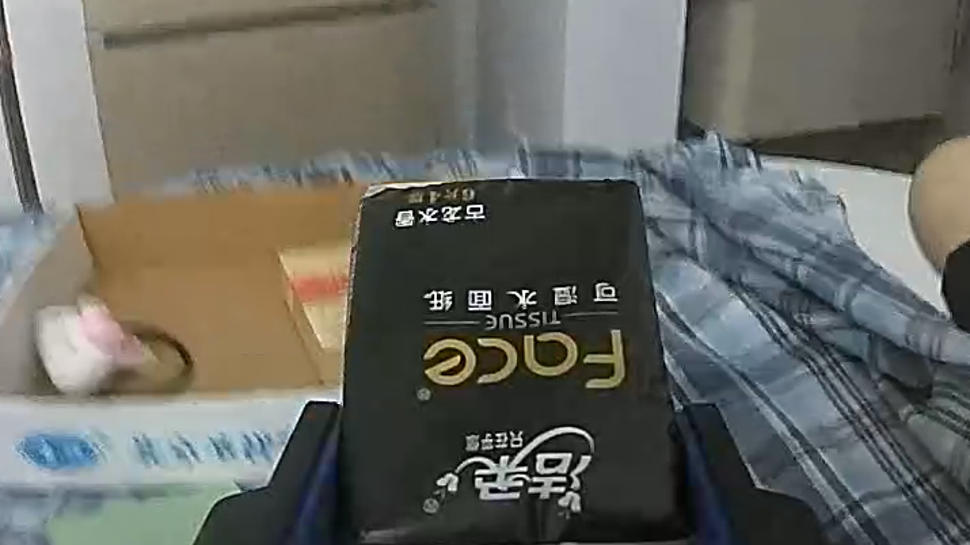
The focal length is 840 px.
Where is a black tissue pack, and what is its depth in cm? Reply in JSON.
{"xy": [508, 391], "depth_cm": 11.3}
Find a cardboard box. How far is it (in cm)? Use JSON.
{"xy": [198, 267], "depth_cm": 41.6}
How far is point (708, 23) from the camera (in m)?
1.565
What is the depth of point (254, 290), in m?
0.400
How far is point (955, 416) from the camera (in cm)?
27.5
